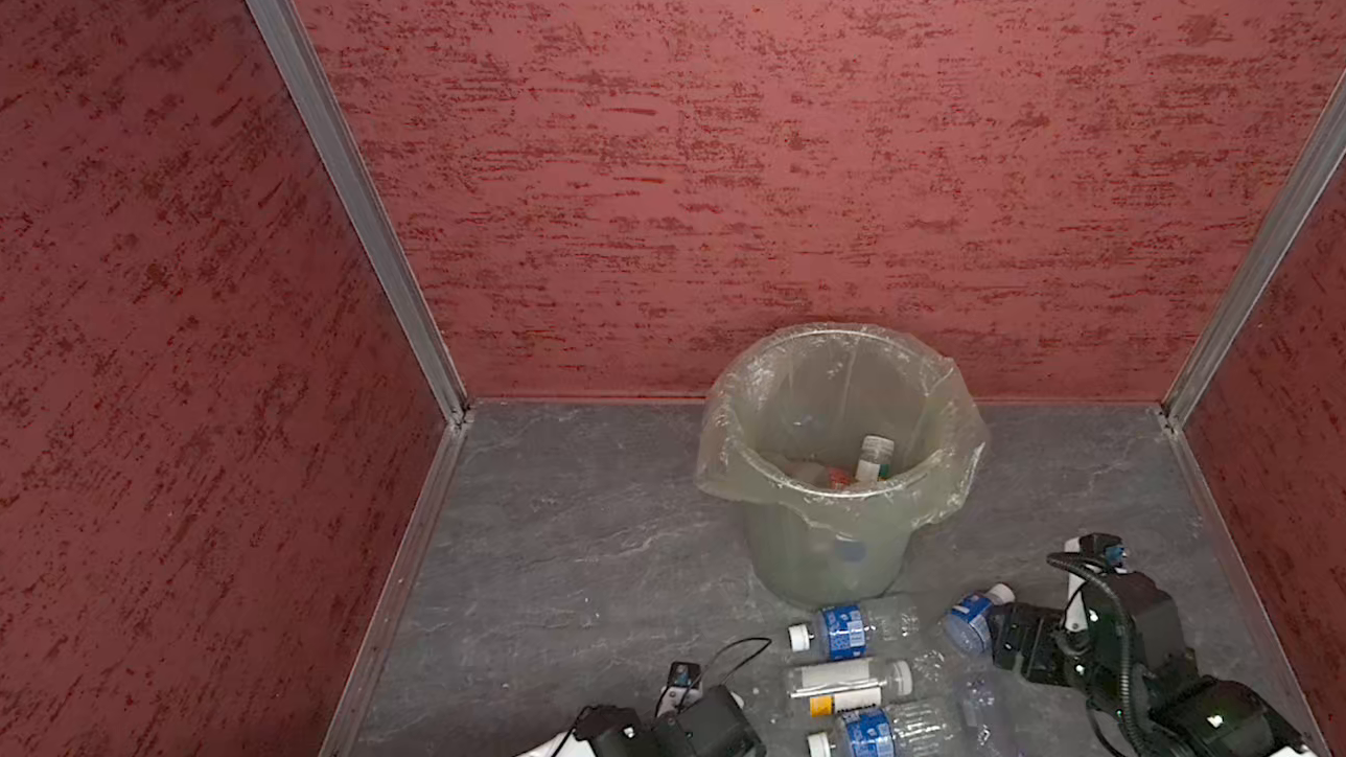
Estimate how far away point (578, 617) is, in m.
1.00
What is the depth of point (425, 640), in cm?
97.7
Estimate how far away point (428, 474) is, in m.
1.22
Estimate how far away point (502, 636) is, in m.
0.99
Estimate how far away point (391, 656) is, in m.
0.97
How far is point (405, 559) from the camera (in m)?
1.11
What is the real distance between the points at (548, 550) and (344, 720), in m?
0.32
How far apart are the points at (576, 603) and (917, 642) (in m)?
0.45
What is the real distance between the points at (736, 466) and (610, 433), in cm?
47.3
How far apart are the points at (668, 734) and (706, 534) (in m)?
0.46
